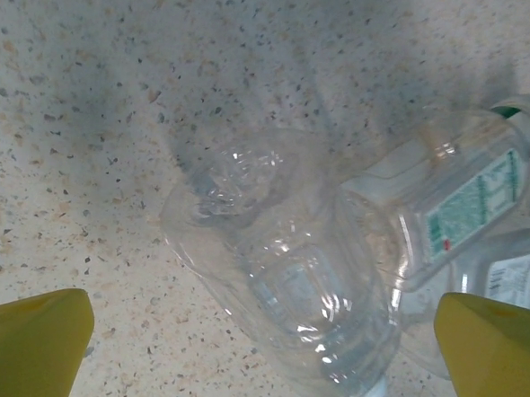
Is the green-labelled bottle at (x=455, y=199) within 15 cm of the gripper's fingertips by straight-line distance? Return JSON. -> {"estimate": true}
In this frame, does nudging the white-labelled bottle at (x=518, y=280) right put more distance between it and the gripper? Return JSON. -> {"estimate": true}
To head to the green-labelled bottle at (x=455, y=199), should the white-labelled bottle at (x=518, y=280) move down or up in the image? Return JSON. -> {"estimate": "up"}
